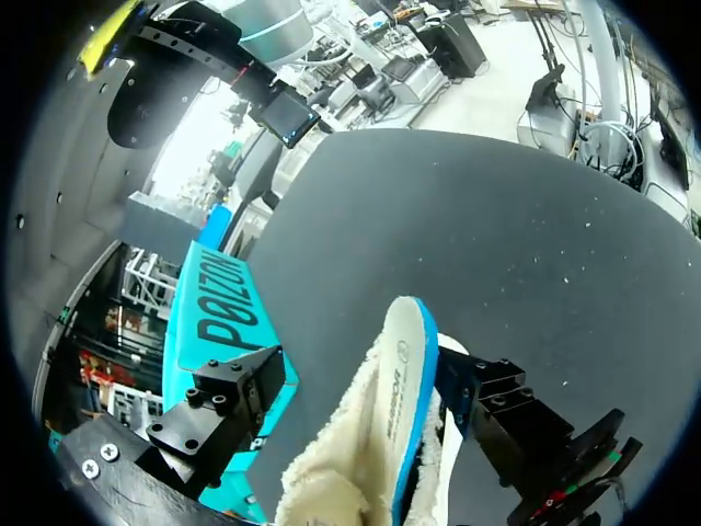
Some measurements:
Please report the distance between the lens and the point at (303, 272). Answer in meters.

Roughly 0.338 m from the viewpoint.

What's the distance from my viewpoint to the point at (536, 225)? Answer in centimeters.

Roughly 14.4 cm.

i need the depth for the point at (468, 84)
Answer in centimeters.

Close to 124.2 cm.

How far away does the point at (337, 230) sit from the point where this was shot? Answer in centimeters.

31.8 cm.

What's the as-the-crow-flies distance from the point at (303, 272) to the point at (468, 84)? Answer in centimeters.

My estimate is 198.1 cm.

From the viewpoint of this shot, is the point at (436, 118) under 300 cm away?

yes

